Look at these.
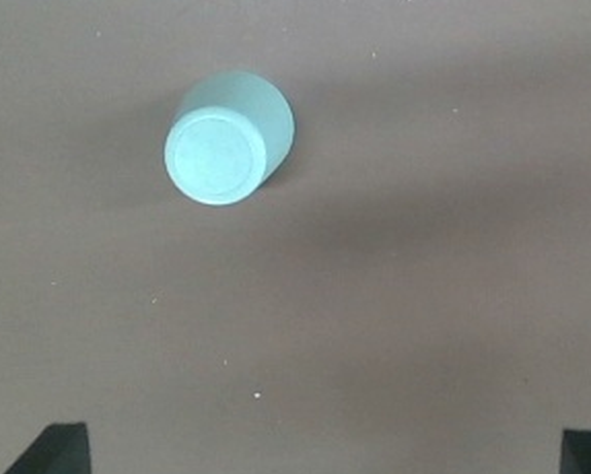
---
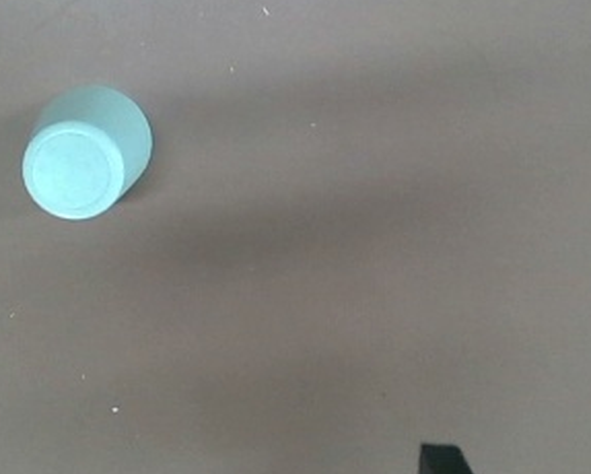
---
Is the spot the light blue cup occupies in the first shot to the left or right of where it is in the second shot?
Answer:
right
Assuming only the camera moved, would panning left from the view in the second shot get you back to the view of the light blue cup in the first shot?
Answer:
yes
